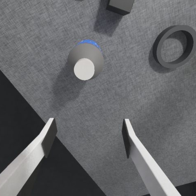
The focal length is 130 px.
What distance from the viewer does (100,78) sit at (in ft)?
1.17

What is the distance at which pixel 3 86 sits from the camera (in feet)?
3.72

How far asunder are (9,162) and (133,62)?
195.5 centimetres

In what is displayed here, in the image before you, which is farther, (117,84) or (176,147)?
(176,147)

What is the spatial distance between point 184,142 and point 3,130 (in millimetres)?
1603

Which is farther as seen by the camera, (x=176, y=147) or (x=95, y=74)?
(x=176, y=147)

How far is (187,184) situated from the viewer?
6.618ft

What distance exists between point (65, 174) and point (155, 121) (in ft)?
5.81

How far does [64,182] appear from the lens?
1864 millimetres

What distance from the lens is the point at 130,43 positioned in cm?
31.7

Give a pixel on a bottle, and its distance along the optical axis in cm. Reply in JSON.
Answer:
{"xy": [85, 64], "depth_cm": 18.5}

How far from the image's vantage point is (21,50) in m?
0.32

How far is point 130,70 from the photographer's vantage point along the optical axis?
34.9cm

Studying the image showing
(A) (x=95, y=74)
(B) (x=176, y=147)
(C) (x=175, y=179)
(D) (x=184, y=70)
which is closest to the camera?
(A) (x=95, y=74)

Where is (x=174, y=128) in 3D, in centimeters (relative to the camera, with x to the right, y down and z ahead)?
(27.2, 10.9, 45.7)

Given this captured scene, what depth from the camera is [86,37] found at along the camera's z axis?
0.31 metres

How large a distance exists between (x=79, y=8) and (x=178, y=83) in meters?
0.33

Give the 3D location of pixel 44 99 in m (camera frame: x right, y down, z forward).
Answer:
(-0.157, 0.003, 0.382)
